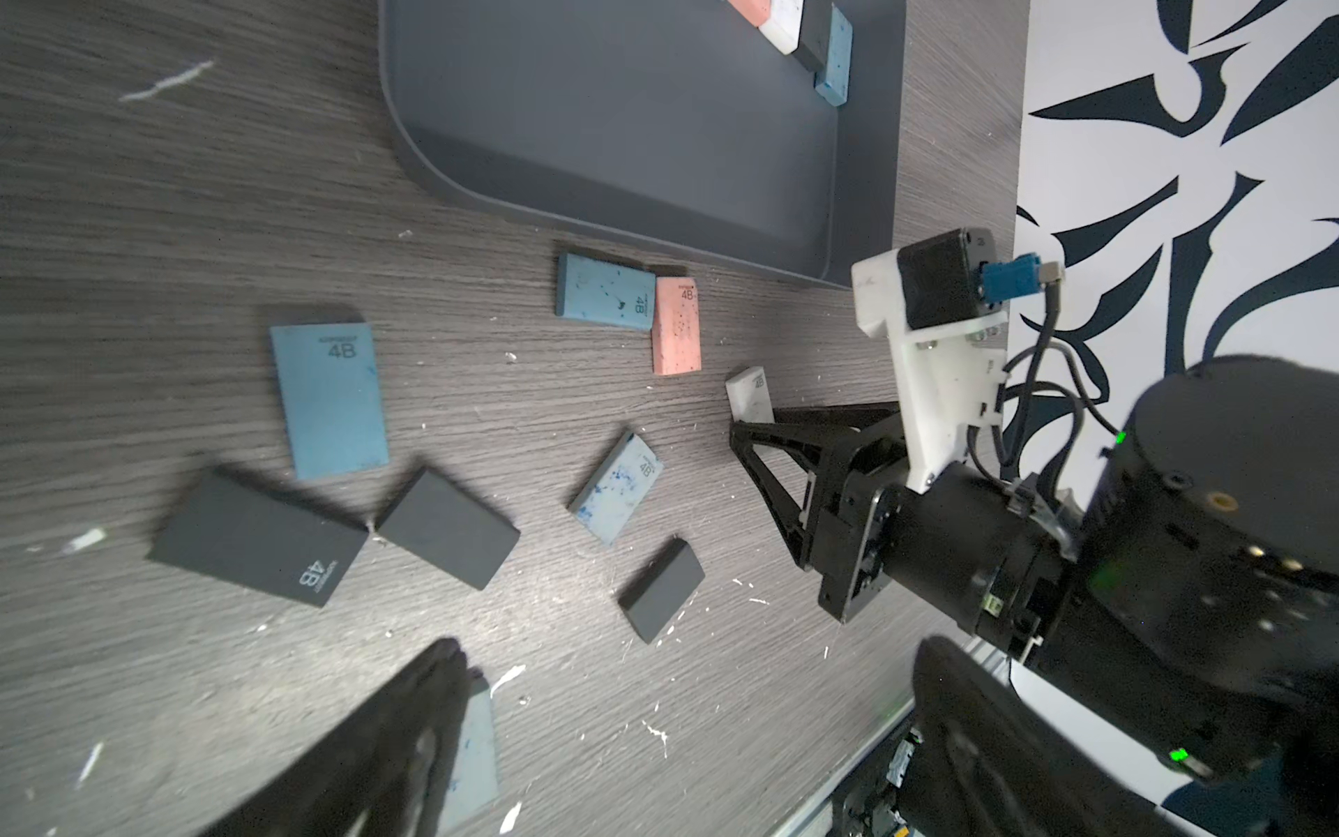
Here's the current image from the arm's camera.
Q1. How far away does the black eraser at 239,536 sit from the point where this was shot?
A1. 5.3 in

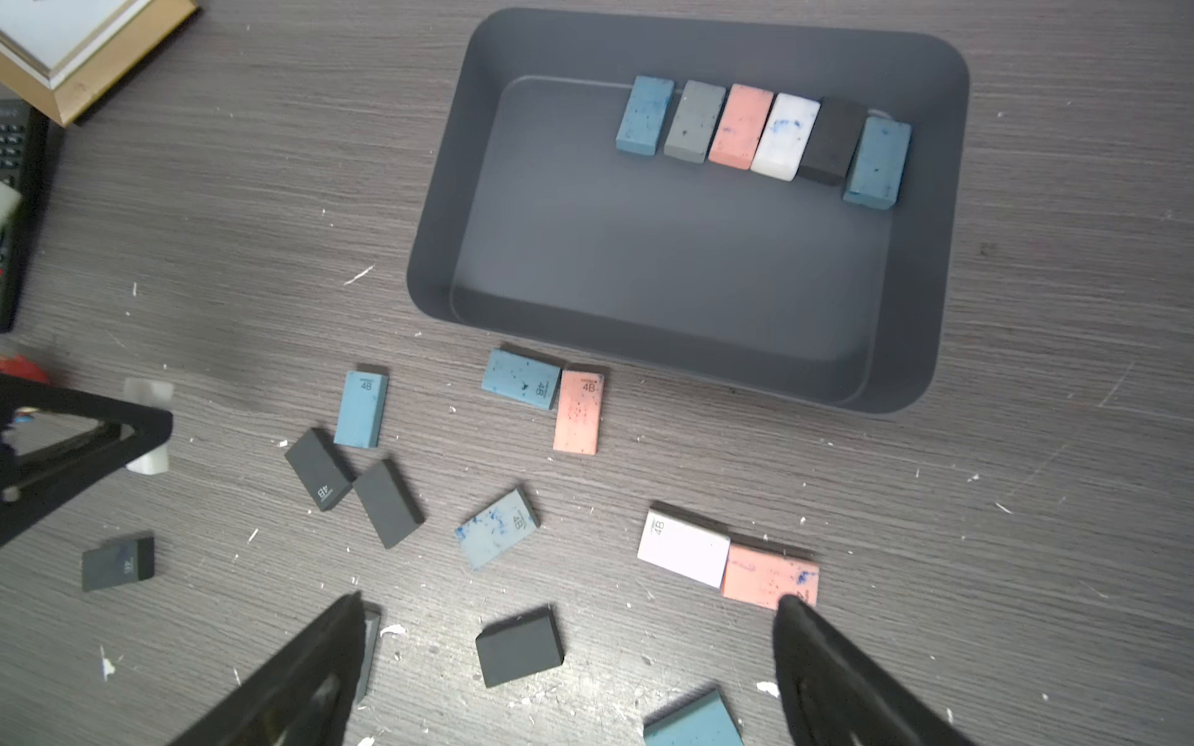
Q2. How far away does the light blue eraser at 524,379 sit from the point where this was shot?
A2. 9.9 in

